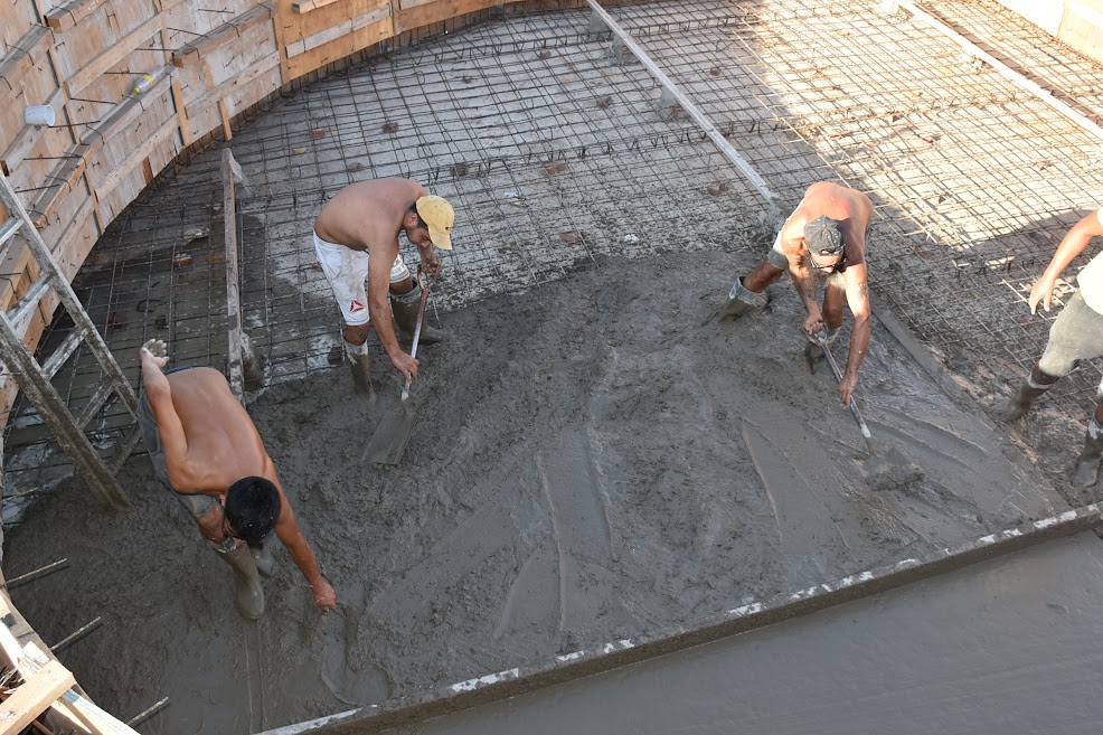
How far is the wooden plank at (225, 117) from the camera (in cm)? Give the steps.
Edges: (221, 98), (229, 141)
True span ≈ 30.7 cm
Span in the image = √((229 - 221)² + (141 - 98)²) = 44 px
Focal length ≈ 870 px
Depth = focal length · true span / span in the image = 870 · 30.7 / 44 = 607.0 cm
